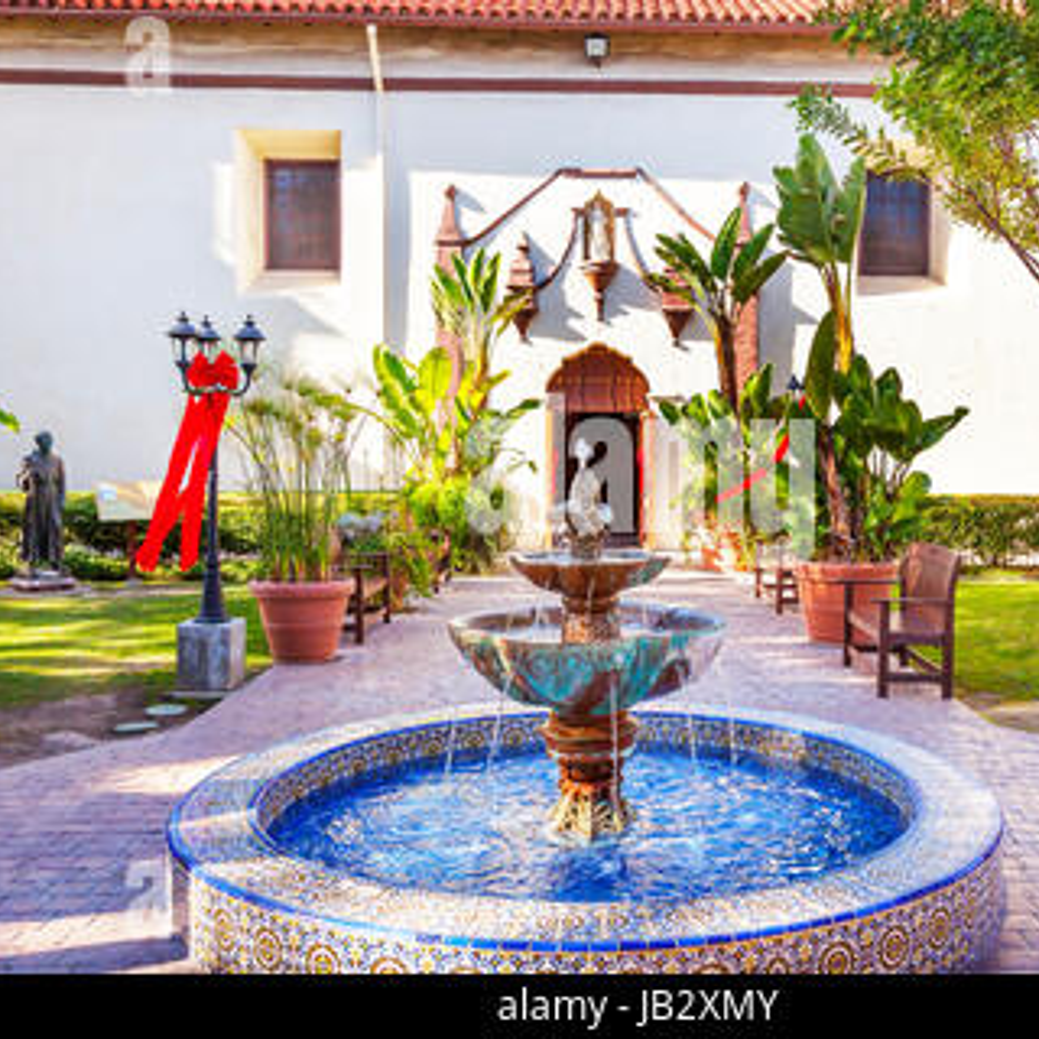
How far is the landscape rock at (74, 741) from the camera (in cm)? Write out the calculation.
Edges: (42, 740), (99, 740)
Actual size: about 34.8 cm
Apparent size = 99 - 42 = 57 px
Focal length: about 960 px
Depth = focal length * actual size / apparent size = 960 * 34.8 / 57 = 586.1 cm
